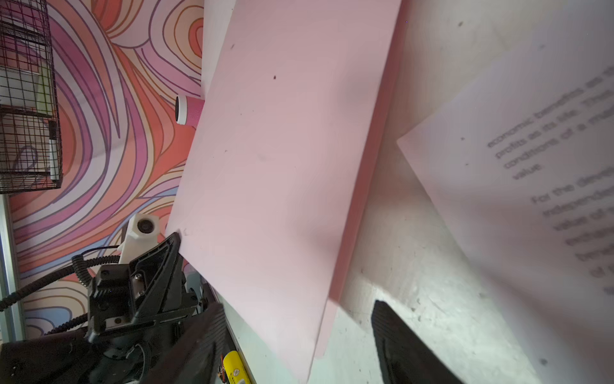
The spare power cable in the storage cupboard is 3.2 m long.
Question: What would it take, sideways and vertically, for the arm to point at the point seen at <531, 166>?
Answer: right: 9.7 cm / up: 5.7 cm

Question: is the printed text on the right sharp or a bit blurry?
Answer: It's a bit blurry.

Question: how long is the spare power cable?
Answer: The spare power cable is 3.2 m long.

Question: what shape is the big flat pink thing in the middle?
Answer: It's a flat rectangular slab.

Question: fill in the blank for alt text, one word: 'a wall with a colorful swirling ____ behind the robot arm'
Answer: pattern

Question: What's the forward offset of the point seen at <531, 166> from the fingertips along the tool axis?
Answer: about 1.9 cm

